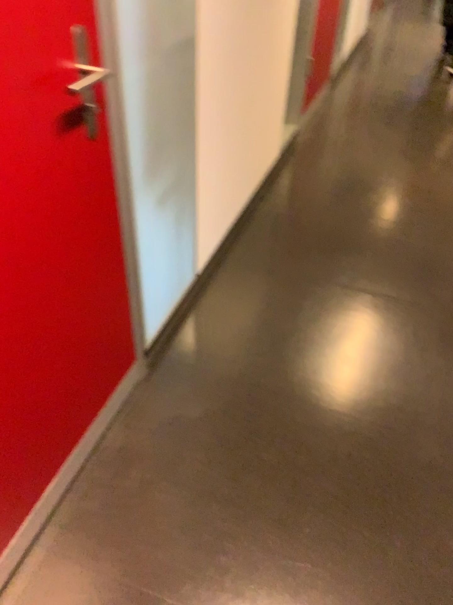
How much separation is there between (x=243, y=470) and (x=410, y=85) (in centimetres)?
412

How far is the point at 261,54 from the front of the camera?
7.42ft

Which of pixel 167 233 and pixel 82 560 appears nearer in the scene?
pixel 82 560

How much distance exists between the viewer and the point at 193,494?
1.48m

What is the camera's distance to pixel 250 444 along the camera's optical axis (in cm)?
161

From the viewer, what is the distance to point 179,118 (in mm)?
1592

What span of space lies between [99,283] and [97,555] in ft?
2.35

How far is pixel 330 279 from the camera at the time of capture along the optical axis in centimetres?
228

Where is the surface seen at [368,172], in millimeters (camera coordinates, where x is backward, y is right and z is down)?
(-3107, 876, -758)

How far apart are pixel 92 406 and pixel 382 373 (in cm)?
104

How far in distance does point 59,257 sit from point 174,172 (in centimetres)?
65

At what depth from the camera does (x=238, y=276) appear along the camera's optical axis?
227 centimetres

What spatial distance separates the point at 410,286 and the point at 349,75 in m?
3.07

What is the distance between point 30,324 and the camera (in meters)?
1.10

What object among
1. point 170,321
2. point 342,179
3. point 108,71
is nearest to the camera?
point 108,71

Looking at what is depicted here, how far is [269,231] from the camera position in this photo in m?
2.56

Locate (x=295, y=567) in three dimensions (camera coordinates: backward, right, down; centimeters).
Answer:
(-133, 18, 71)

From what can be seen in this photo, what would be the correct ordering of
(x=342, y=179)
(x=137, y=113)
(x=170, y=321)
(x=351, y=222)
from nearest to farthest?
(x=137, y=113), (x=170, y=321), (x=351, y=222), (x=342, y=179)

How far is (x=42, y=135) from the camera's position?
38.5 inches

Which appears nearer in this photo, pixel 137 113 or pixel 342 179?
pixel 137 113

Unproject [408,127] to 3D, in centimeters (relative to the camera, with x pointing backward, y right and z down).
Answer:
(-372, 135, -124)

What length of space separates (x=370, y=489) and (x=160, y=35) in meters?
1.41
